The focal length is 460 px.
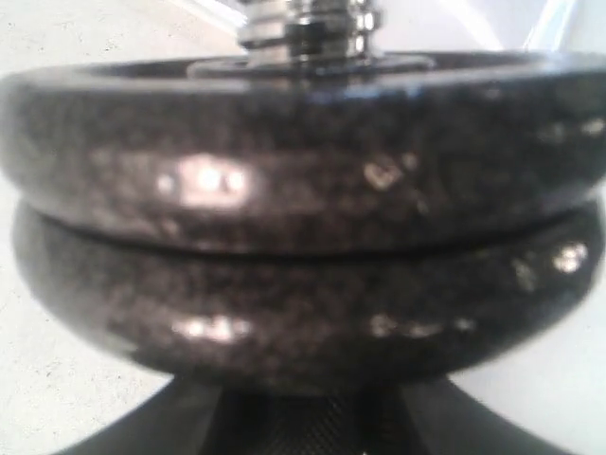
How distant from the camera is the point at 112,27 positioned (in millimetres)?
265

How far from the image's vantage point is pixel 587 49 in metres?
0.301

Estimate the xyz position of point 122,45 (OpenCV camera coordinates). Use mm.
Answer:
(-99, -90, 261)

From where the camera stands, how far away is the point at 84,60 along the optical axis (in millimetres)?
255

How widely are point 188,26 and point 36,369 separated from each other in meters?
0.193

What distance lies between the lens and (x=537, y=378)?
228mm

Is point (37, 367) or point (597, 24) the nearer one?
point (37, 367)

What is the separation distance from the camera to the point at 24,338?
205 mm

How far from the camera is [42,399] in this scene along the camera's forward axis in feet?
0.650

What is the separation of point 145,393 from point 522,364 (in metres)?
0.177

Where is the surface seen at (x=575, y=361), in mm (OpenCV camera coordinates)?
(135, 77, 233)

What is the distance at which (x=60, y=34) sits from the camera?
259 mm

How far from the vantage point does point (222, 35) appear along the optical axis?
0.271 m

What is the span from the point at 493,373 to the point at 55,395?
0.650ft

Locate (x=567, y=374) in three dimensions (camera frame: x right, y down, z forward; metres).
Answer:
(0.130, 0.082, 0.230)

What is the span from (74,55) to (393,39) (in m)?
0.184

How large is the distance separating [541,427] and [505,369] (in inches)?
1.15

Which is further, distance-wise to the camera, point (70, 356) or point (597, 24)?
point (597, 24)

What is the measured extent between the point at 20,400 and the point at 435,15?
302mm

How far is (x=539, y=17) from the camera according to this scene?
0.306m

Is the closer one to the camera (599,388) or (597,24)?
(599,388)
